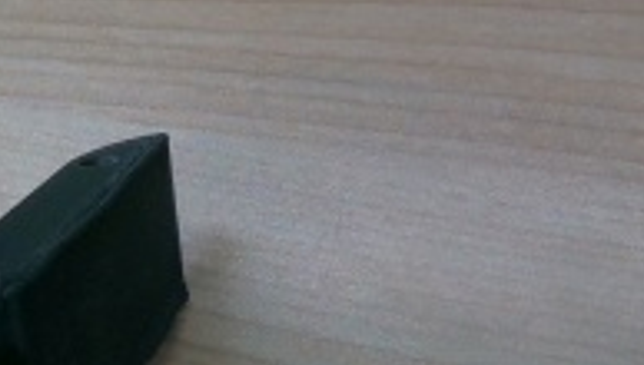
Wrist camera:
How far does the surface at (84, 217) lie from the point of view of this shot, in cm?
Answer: 7.3 cm
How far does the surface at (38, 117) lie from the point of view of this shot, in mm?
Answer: 122 mm
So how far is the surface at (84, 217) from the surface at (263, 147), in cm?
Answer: 4.5 cm
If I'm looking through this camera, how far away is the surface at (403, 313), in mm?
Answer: 102 mm
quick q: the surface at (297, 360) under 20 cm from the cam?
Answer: Yes
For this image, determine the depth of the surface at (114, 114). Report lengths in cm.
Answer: 12.1 cm
